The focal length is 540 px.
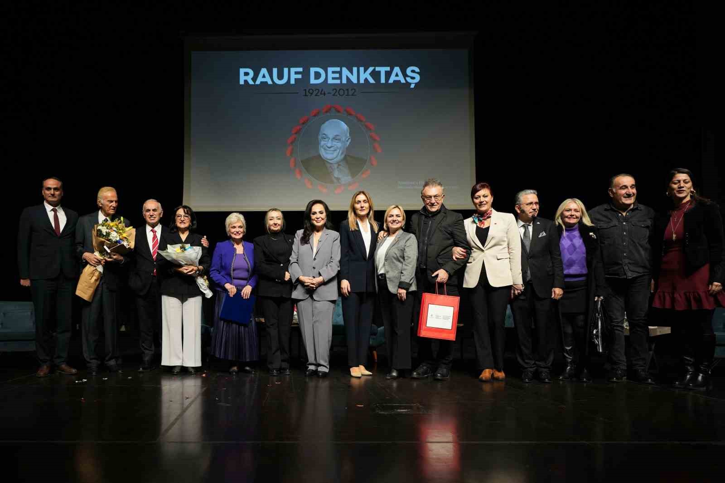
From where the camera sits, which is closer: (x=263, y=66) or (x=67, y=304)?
(x=67, y=304)

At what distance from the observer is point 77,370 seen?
4477mm

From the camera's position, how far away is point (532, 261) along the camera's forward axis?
400 centimetres

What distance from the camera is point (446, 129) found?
239 inches

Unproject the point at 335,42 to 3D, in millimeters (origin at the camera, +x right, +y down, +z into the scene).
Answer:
(-296, -2224, 6082)

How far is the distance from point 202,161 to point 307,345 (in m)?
2.82

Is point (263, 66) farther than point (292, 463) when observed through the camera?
Yes

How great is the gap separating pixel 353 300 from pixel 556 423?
5.97 ft

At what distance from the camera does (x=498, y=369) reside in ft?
13.5

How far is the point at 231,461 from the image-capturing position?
2180 mm

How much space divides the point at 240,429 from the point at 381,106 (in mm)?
4274

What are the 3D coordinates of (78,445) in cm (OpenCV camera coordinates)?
(-125, 90, 240)

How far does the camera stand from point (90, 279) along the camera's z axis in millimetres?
4316

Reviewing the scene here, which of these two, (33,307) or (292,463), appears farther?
(33,307)

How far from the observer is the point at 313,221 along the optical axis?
4.32 m

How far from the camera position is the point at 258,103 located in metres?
6.09

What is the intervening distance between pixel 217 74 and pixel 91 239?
256 cm

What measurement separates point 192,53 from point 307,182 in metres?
1.94

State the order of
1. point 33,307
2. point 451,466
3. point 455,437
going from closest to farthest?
point 451,466, point 455,437, point 33,307

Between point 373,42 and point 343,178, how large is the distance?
1.55 m

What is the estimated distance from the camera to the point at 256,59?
6090 mm

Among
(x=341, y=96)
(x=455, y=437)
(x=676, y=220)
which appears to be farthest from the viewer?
(x=341, y=96)

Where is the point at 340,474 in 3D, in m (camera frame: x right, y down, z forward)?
(-0.08, 0.87, 2.03)
